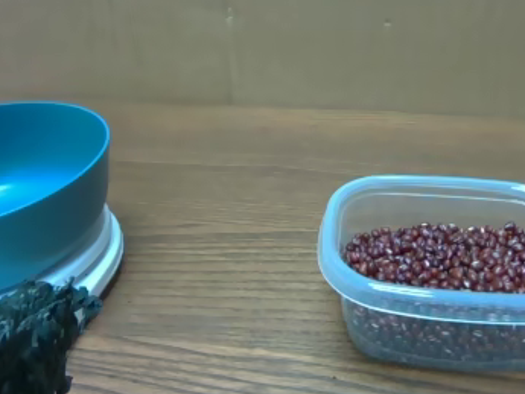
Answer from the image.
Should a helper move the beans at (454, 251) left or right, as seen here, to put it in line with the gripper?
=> Left.
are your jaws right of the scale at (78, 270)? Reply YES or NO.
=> YES.
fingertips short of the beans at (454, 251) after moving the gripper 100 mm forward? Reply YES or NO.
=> YES.
